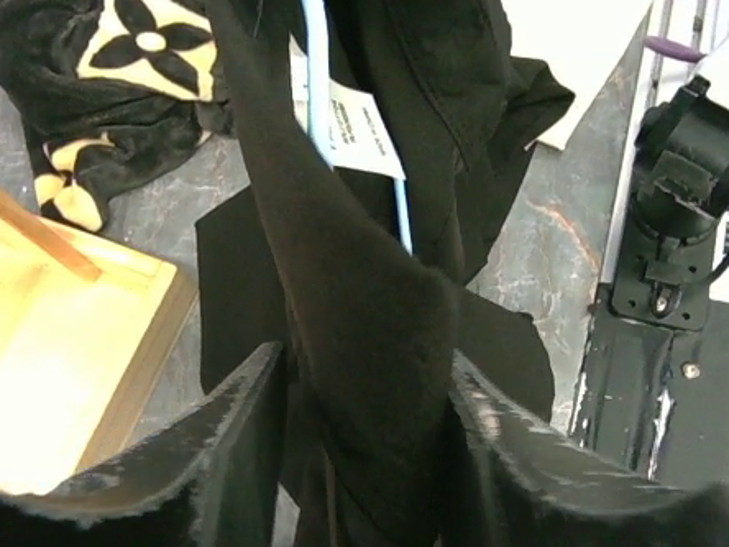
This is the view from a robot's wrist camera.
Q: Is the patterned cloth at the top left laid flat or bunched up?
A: It's bunched up.
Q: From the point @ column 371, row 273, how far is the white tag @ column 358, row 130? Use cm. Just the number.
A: 5.5
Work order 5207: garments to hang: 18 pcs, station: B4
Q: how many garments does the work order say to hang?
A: 18 pcs
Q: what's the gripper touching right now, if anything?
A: black fabric
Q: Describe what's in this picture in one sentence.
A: A gripper's two fingers are at a black garment with a light-blue strip running along it, over a gray marbled surface with a light wooden tray, a black and yellow patterned cloth and some black hardware around it.
